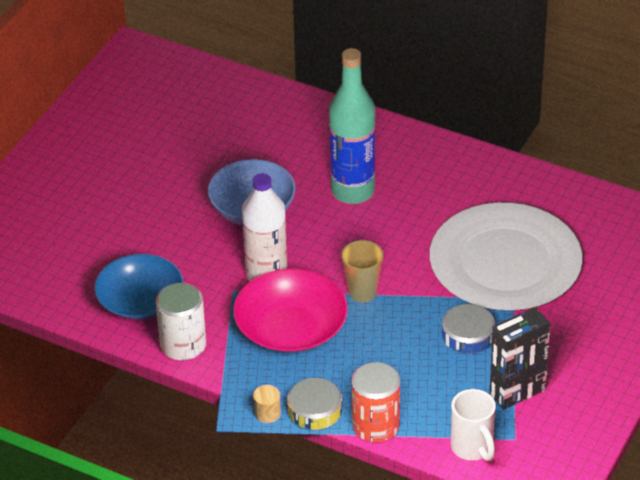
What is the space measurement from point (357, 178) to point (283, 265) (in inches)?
8.75

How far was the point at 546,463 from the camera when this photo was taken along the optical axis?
3.59m

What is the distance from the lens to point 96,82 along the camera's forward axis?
13.940ft

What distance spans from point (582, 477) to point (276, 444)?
1224 mm

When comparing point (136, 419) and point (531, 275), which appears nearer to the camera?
point (531, 275)

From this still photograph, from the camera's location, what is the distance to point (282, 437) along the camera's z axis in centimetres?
470.1

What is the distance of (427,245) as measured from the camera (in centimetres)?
393.3

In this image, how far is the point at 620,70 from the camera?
18.016 feet

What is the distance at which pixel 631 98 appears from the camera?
542.0 centimetres

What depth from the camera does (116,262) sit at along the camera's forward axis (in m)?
3.87

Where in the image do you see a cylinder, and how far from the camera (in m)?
[267,403], 3.628 m

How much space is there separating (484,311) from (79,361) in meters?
1.17

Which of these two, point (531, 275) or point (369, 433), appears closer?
point (369, 433)

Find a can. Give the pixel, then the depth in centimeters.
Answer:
[181, 321], 368.7 centimeters

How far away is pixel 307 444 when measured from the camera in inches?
184.52

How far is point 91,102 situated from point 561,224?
2.919 feet

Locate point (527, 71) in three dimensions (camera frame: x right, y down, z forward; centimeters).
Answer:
(45.7, -37.1, 514.6)

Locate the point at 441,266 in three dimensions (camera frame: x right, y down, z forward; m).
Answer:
(0.202, 0.044, 3.879)

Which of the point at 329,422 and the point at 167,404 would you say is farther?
the point at 167,404
